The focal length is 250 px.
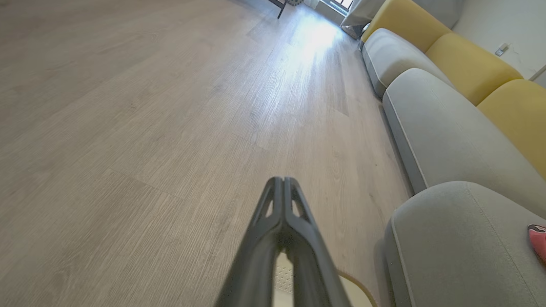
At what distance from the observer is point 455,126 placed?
0.986m

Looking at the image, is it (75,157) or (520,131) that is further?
(520,131)

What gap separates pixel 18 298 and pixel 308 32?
2.410m

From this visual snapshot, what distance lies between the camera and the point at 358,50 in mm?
2660

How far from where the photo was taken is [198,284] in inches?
19.28

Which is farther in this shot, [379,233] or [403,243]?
[379,233]

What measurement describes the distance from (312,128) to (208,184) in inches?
23.06

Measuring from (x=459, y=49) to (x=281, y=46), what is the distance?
5.235 ft

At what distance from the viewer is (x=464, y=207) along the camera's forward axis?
1.745ft

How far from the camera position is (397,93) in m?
1.506

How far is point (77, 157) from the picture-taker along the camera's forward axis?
56.0 centimetres

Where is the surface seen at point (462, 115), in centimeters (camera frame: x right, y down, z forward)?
(86.4, -17.6, 107.6)

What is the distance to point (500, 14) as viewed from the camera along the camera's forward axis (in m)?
2.156

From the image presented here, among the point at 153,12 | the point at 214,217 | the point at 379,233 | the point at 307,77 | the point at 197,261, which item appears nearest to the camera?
the point at 197,261

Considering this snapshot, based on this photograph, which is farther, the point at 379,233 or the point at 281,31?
the point at 281,31

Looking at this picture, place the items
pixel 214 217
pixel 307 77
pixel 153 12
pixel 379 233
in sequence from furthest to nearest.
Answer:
pixel 307 77
pixel 153 12
pixel 379 233
pixel 214 217

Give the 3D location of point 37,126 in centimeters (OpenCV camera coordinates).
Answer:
(-52.4, -6.1, 57.0)

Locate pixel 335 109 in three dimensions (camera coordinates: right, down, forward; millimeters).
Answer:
(336, -238, 1349)

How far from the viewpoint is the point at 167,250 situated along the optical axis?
1.671 feet

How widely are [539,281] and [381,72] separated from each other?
5.508ft

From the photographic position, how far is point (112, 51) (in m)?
0.861

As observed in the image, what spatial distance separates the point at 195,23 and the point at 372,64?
1437 millimetres

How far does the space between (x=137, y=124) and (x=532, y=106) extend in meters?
1.891
